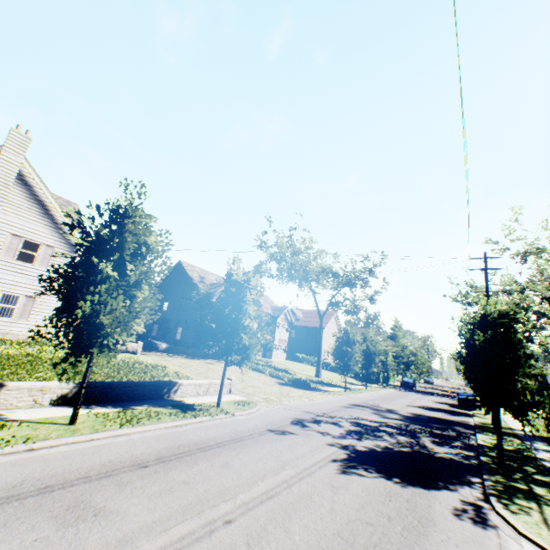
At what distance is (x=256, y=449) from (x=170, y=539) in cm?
459

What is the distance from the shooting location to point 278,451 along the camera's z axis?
8.55m

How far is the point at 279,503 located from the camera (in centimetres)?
566

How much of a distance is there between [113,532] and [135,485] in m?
1.44

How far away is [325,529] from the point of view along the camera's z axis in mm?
5004

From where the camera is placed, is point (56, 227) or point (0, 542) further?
point (56, 227)

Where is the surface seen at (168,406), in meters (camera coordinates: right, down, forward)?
(-4.44, 5.52, 11.51)

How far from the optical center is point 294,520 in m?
5.15

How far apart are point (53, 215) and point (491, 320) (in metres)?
25.9

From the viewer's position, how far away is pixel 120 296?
776cm

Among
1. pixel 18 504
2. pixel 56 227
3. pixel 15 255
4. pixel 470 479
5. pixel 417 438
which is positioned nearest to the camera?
pixel 18 504

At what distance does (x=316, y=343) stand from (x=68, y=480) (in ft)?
167

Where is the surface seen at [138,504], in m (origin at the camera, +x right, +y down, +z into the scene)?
(-2.45, 4.14, 4.95)

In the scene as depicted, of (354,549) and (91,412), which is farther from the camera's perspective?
(91,412)

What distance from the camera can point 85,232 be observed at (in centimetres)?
849

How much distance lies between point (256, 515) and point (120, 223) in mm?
8612

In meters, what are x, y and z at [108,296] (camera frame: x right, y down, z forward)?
(-5.20, 0.66, 8.59)

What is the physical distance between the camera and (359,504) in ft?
20.0

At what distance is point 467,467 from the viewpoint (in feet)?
32.2

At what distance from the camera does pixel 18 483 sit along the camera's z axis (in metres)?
5.08

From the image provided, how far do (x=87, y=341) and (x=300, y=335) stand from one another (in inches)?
2006

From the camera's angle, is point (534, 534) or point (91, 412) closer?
point (534, 534)

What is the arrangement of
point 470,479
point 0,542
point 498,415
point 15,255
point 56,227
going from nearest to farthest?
point 0,542 → point 470,479 → point 498,415 → point 15,255 → point 56,227
